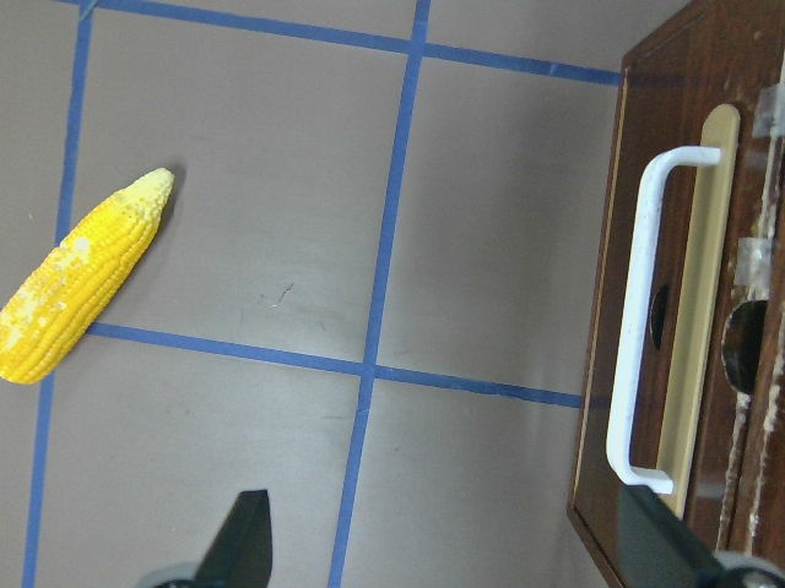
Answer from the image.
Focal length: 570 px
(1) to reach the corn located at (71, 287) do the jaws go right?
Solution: No.
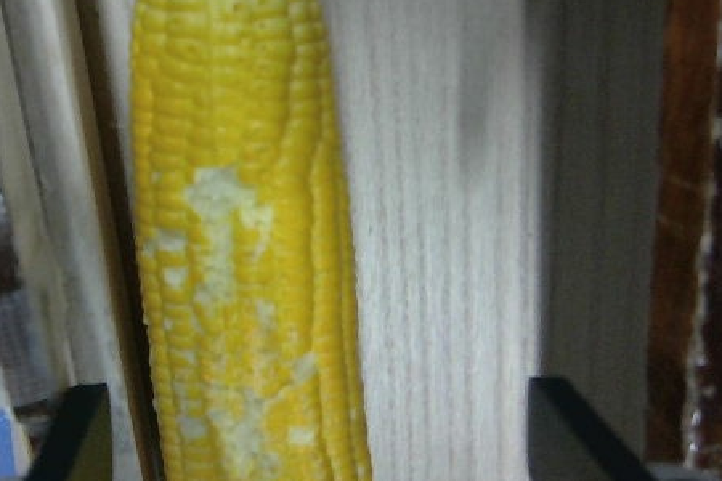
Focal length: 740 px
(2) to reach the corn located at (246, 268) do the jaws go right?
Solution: No.
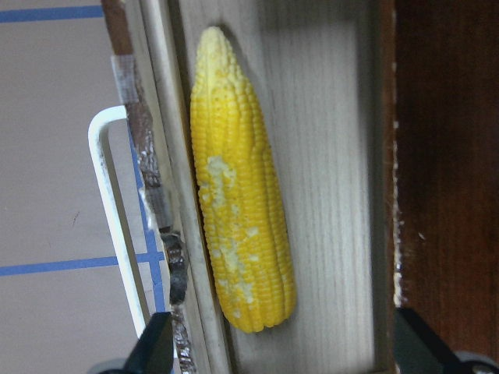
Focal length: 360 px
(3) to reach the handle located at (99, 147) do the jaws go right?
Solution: No.
